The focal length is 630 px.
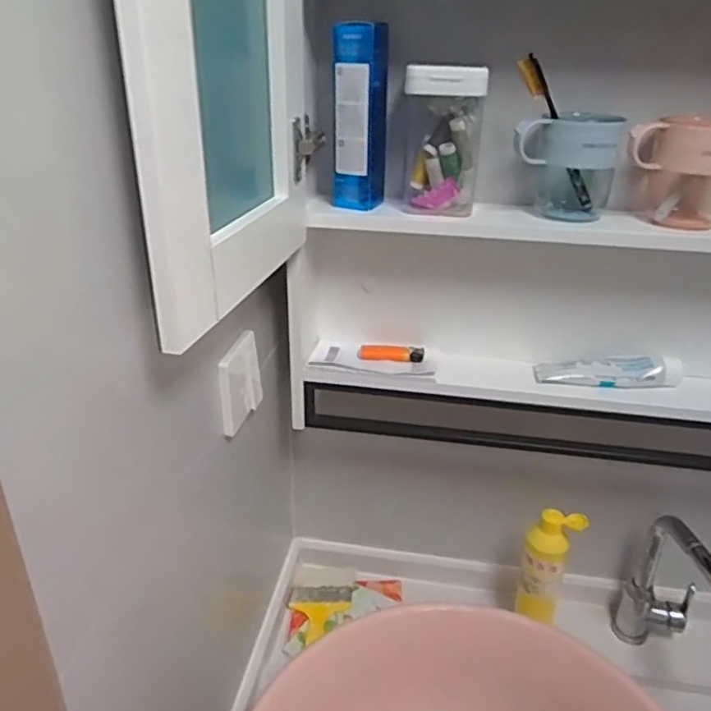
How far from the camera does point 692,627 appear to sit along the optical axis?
2.931 feet

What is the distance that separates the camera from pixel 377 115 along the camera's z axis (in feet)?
2.174

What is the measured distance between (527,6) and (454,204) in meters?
0.233

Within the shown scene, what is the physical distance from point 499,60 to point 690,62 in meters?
0.217

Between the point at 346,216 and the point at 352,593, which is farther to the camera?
the point at 352,593

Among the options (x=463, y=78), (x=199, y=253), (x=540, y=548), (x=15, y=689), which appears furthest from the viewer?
(x=540, y=548)

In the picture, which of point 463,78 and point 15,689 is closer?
point 15,689

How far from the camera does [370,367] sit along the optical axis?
2.584ft

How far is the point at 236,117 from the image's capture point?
0.593 m

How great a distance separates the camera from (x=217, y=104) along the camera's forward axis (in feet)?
1.937

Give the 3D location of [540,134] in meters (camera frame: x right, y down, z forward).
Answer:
(0.191, -0.228, 0.647)

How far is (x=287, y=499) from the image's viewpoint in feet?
3.206

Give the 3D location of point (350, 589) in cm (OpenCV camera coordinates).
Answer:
(-0.8, 35.6, 95.2)

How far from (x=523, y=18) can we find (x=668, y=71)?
0.168 m

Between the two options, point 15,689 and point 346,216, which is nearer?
point 15,689

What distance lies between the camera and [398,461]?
957mm

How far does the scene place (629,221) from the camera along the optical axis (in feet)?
2.197

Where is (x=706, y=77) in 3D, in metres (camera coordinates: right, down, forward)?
(0.358, -0.284, 0.640)

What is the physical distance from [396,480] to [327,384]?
268mm

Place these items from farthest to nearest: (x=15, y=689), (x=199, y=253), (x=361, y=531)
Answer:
1. (x=361, y=531)
2. (x=199, y=253)
3. (x=15, y=689)

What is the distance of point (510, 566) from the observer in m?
0.947

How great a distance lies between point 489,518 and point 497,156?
52.4 centimetres

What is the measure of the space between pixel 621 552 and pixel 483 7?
2.472 ft
